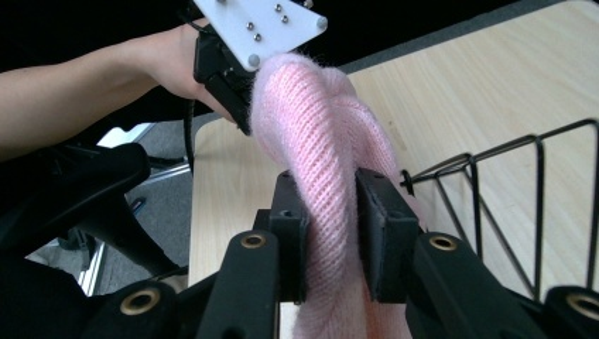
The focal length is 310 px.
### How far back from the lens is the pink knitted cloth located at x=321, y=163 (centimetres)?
About 8.4 cm

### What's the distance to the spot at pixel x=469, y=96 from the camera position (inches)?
About 15.3 in

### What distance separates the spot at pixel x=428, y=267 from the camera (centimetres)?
About 6.2 cm

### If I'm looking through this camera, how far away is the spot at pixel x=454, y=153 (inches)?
About 13.9 in

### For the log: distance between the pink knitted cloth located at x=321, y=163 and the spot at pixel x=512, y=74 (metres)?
About 0.424 m

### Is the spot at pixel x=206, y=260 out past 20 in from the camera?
No

